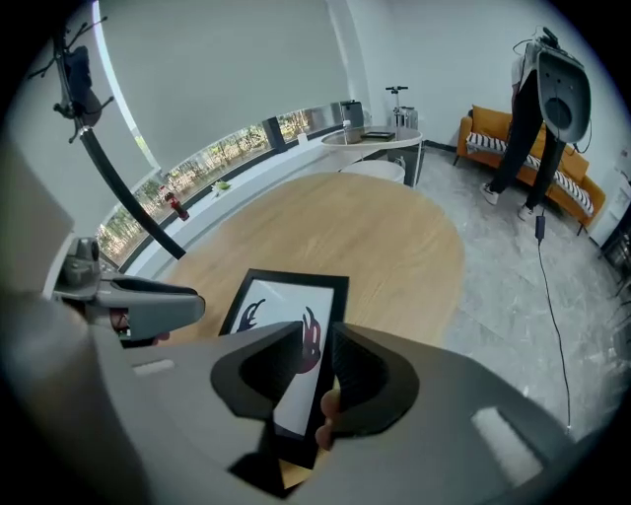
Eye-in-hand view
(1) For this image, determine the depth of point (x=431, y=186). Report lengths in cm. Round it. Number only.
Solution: 101
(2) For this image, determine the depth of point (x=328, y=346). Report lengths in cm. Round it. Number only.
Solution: 13
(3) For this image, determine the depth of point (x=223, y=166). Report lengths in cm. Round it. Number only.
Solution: 93
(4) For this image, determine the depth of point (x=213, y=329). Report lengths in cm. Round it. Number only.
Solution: 18
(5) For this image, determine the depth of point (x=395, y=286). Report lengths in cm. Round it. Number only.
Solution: 17
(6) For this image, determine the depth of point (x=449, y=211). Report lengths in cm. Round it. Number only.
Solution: 81
